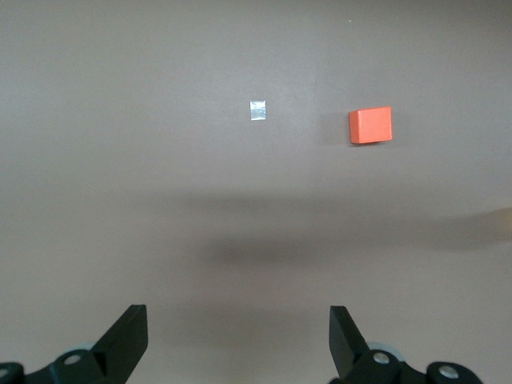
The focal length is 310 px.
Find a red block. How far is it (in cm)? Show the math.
Position in the image: (370, 123)
Opposite edges: (349, 126), (391, 123)
Size in pixels = sqrt((391 - 349)**2 + (126 - 123)**2) = 42 px
Actual size ~ 6.0 cm
Depth = focal length * actual size / size in pixels = 310 * 6.0 / 42 = 44.3 cm
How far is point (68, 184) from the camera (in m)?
0.53
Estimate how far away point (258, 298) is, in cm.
56.3
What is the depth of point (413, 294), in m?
0.56
